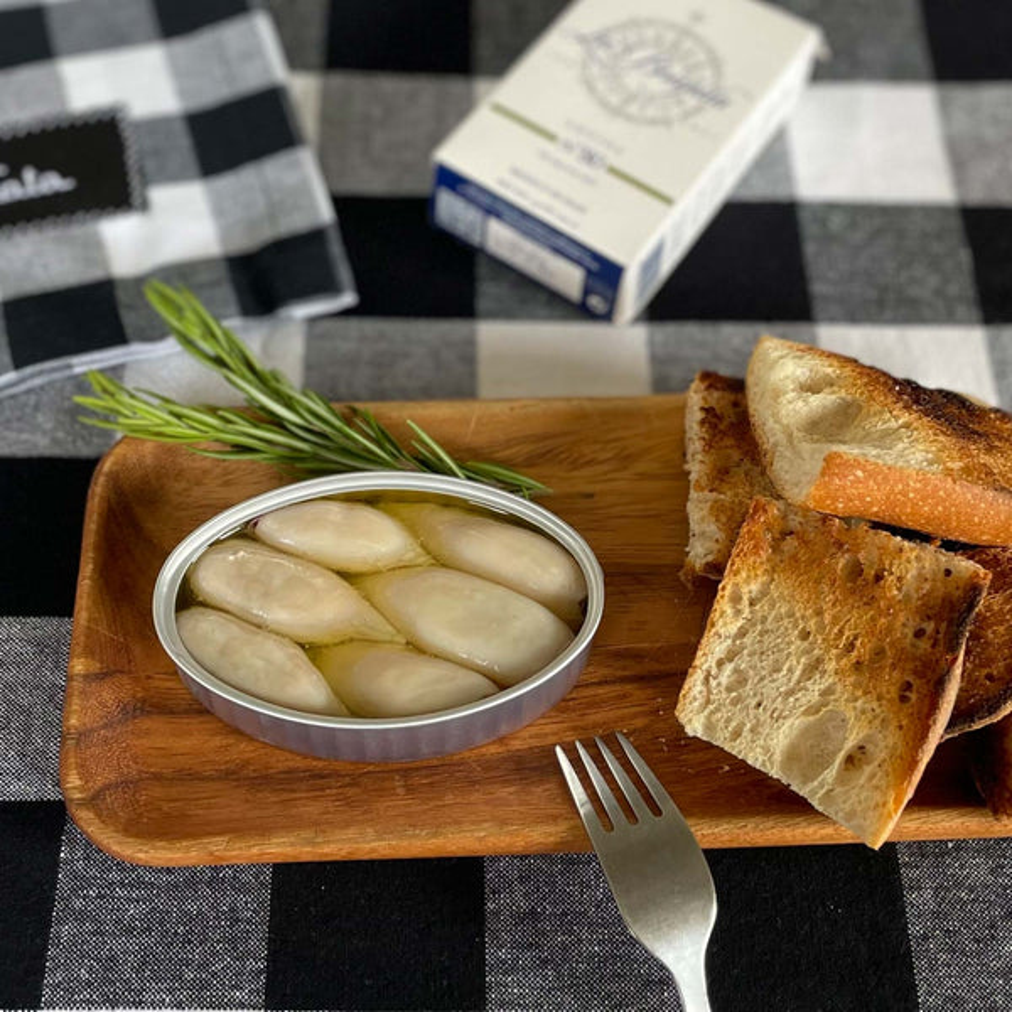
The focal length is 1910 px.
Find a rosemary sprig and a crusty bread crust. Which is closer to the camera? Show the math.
Rosemary sprig: pixel (270, 414), depth ~ 49.4 cm
Crusty bread crust: pixel (832, 658), depth ~ 44.6 cm
Compare the depths: 44.6 < 49.4
Closer to the camera: crusty bread crust
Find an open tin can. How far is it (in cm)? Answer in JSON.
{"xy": [363, 727], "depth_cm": 43.0}
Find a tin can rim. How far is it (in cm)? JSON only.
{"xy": [371, 484], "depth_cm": 47.0}
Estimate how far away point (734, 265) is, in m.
0.58
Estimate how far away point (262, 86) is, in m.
0.59
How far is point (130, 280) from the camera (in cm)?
55.6
